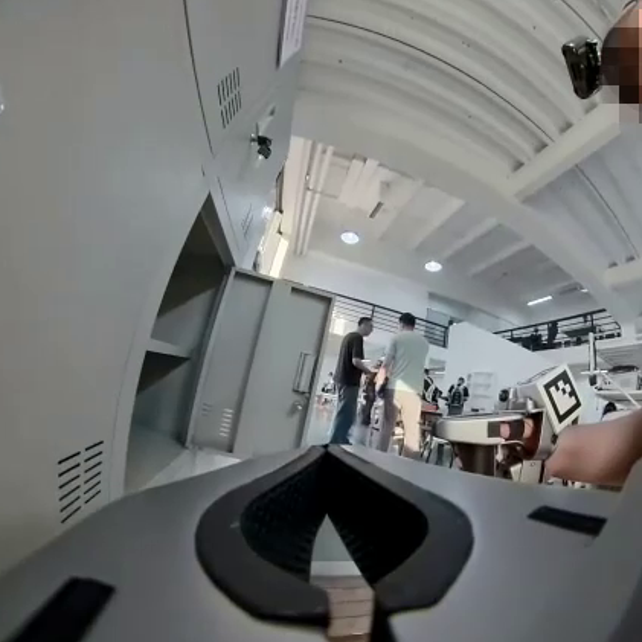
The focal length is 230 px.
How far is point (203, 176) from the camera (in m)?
0.242
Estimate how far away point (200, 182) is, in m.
0.240
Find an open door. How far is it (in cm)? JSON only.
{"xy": [272, 372], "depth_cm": 50.8}
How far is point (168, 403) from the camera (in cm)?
48.0
